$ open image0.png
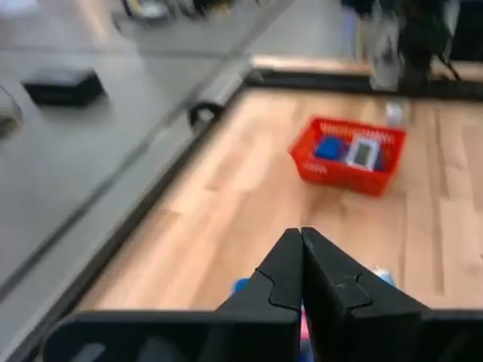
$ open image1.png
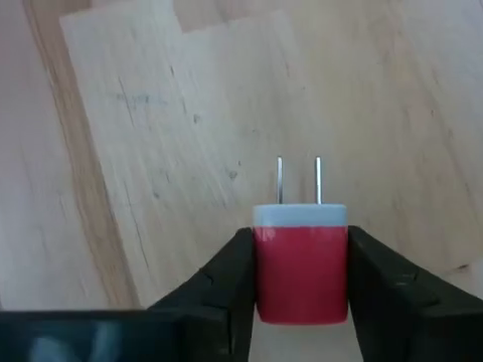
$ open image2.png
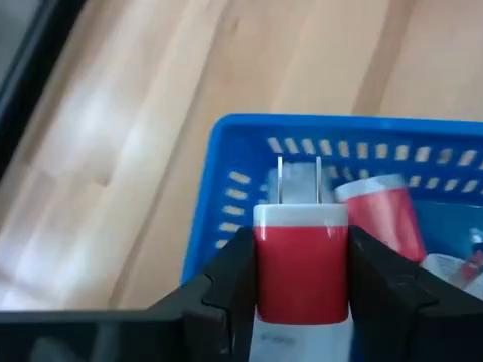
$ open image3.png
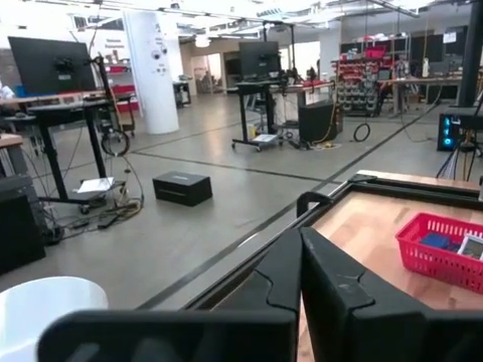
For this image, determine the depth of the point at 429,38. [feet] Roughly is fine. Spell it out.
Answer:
Sixteen feet
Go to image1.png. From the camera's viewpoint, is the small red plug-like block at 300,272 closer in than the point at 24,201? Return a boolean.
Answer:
True
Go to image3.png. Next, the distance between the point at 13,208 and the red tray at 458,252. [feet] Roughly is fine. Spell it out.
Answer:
Eight feet
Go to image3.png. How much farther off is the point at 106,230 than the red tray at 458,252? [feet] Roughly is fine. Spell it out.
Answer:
Eight feet
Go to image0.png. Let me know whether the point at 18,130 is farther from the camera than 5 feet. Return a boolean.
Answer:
True
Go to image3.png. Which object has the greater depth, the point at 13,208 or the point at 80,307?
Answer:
The point at 13,208
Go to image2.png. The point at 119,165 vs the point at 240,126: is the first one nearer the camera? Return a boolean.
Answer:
False
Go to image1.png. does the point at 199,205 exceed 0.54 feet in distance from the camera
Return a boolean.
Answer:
False
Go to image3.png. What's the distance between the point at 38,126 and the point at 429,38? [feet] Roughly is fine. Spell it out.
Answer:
Seventeen feet
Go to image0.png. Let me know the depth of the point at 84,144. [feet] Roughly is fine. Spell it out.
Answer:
Eight feet
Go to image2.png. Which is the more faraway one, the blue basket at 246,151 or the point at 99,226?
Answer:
The point at 99,226
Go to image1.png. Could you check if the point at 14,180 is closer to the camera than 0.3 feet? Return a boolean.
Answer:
False
